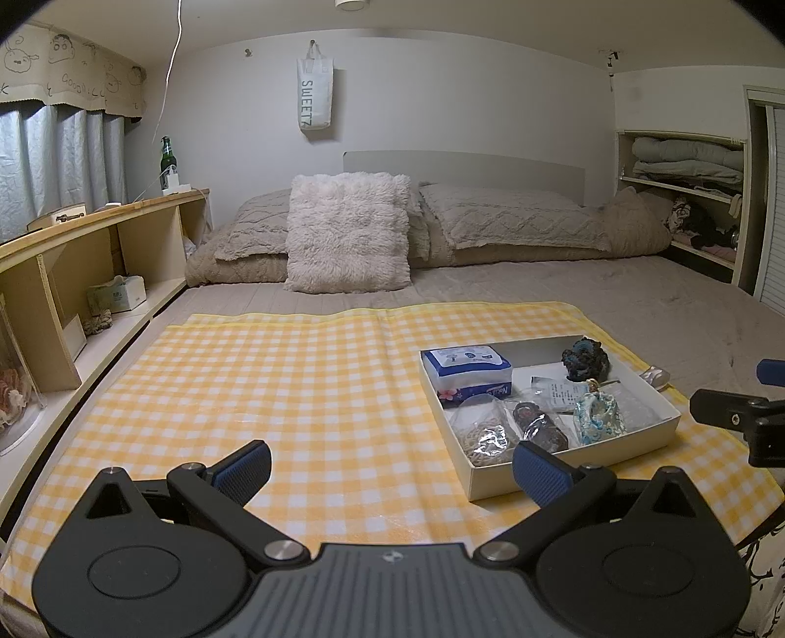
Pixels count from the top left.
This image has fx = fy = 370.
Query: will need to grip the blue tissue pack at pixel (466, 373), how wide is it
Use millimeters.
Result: 72
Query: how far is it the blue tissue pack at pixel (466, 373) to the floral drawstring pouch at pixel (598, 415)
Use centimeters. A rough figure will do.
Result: 19
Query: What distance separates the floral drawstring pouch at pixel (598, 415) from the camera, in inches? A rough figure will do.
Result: 16
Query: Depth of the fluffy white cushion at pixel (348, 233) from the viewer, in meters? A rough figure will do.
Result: 0.96
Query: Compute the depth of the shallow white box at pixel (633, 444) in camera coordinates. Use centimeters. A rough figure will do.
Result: 36
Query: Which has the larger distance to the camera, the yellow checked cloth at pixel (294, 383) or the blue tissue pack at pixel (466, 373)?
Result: yellow checked cloth
